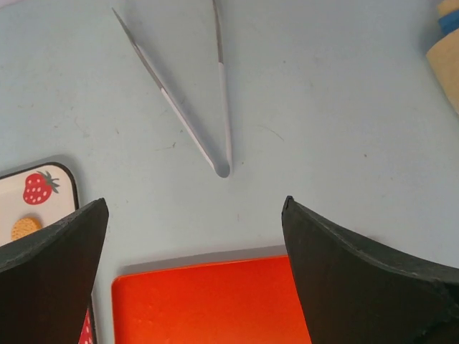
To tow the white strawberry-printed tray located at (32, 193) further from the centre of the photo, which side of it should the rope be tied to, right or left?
left
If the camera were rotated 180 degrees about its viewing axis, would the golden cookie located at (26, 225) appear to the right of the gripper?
yes
